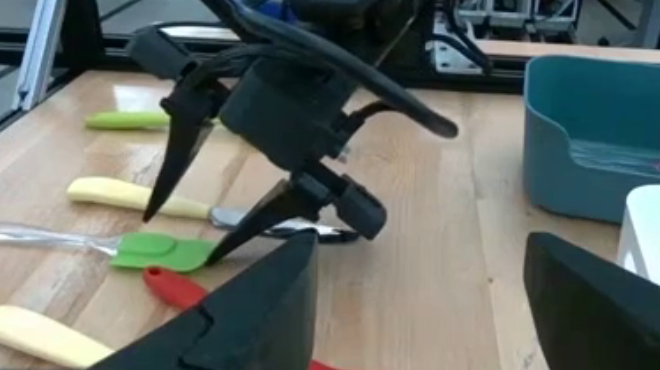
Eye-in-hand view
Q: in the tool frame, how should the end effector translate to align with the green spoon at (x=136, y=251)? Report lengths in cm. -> 15.7 to the left, 13.1 down
